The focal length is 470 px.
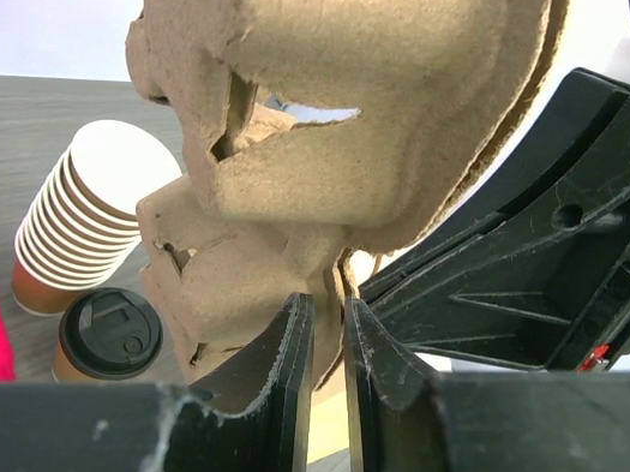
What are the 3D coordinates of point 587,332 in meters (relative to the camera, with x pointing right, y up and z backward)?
(0.097, -0.034, -0.161)

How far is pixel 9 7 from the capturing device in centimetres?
55.4

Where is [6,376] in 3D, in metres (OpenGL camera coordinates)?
(-0.275, -0.125, -0.426)

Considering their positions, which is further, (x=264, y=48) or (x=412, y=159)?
(x=412, y=159)

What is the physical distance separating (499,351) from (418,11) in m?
0.137

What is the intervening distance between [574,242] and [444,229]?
45 millimetres

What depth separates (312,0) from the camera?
0.229 ft

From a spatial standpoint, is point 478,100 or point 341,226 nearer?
point 478,100

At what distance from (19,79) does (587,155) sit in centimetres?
71.0

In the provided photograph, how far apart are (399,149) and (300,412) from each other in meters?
0.058

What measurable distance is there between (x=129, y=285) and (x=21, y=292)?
0.123m

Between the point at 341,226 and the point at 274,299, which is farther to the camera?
the point at 274,299

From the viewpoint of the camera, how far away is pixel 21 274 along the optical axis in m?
0.441

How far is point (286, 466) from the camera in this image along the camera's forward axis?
0.224 ft

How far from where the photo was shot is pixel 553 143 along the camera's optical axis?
0.159m

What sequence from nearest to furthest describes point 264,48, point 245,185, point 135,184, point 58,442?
point 58,442 → point 264,48 → point 245,185 → point 135,184

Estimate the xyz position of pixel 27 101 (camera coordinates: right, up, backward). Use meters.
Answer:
(-0.374, 0.174, -0.629)

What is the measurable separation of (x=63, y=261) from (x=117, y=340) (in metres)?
0.082

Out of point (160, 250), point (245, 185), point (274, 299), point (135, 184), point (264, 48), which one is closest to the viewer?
point (264, 48)

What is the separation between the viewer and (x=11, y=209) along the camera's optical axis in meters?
0.534

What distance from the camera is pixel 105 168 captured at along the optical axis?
0.360m

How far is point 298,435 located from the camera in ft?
0.283

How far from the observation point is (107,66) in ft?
2.336
